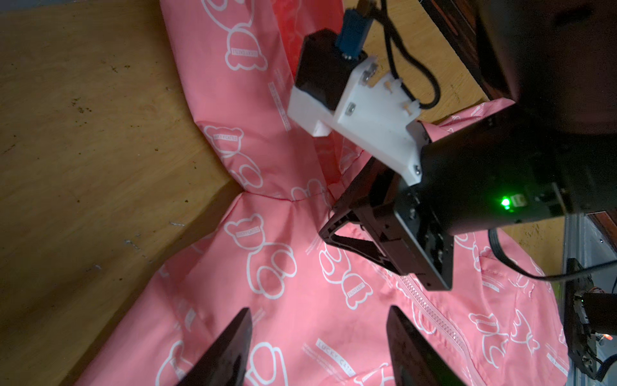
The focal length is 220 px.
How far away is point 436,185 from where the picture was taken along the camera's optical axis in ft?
0.412

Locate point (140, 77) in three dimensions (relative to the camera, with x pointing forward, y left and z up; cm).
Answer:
(20.1, 15.9, 10.0)

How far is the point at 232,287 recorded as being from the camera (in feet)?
0.504

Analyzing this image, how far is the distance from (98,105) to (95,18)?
0.288 feet

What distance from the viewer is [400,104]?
12.0 cm

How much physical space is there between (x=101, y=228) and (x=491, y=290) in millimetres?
403

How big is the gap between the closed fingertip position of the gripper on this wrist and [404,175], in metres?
0.082

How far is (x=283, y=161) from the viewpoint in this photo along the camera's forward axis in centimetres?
20.6

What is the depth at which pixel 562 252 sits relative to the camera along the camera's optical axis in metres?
0.442

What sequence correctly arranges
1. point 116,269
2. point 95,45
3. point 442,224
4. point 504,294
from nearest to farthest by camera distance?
point 442,224 < point 116,269 < point 95,45 < point 504,294

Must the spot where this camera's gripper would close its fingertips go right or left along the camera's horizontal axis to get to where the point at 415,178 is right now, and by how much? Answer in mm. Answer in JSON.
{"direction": "right", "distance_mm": 57}

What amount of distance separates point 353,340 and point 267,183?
14.8cm

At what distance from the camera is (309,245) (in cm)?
19.3

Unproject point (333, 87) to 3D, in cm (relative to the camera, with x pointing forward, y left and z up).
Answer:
(11.5, -1.2, 5.2)

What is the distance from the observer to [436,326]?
23.3 cm

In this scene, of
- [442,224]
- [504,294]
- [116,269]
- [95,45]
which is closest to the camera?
[442,224]

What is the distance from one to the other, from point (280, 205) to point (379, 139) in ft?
0.349

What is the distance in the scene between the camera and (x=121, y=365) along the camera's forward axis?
5.34 inches

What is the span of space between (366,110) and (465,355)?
0.889 feet

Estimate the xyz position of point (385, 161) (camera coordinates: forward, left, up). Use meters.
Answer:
(0.119, -0.041, 0.016)

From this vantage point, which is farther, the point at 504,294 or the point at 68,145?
the point at 504,294

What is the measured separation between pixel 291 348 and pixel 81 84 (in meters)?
0.259

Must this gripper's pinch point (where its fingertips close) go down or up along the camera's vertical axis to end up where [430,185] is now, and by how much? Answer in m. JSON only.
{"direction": "up", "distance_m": 0.054}

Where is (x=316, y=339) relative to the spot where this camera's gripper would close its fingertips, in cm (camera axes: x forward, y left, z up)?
(7.4, -0.4, -5.8)

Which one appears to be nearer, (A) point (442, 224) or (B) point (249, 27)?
(A) point (442, 224)

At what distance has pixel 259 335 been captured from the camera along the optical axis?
5.69 inches
